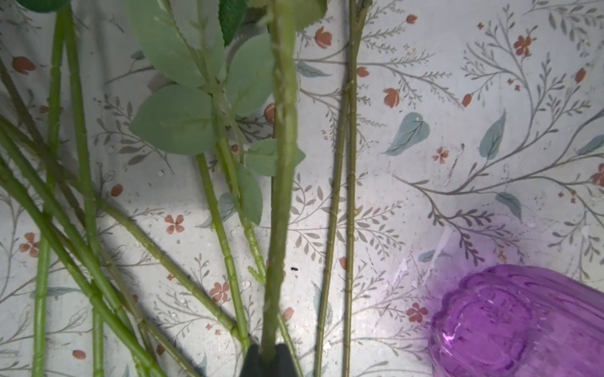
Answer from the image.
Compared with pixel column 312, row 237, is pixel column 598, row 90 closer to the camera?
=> No.
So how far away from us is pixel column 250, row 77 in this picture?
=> 13.8 cm.
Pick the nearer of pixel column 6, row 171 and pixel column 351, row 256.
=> Pixel column 6, row 171.
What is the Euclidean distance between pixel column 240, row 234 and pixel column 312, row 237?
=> 4.7 cm.
